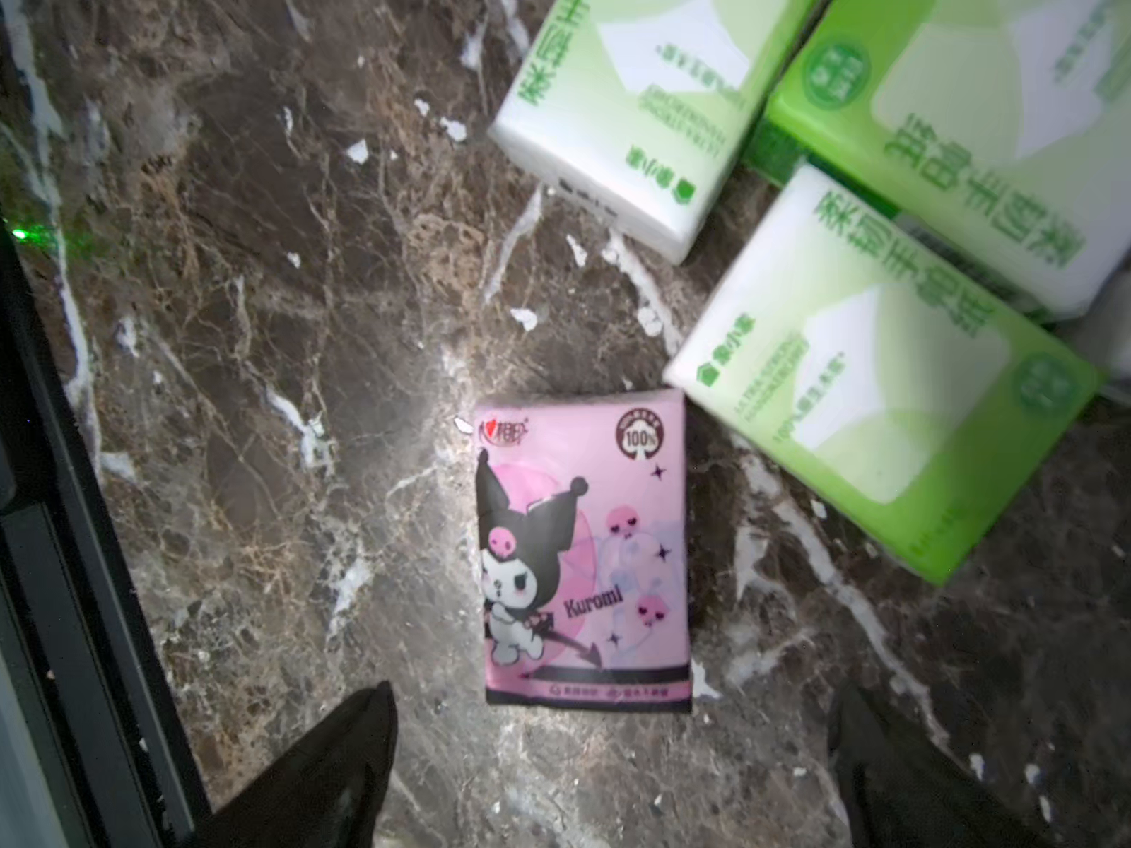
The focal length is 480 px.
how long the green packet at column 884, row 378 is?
about 2.8in
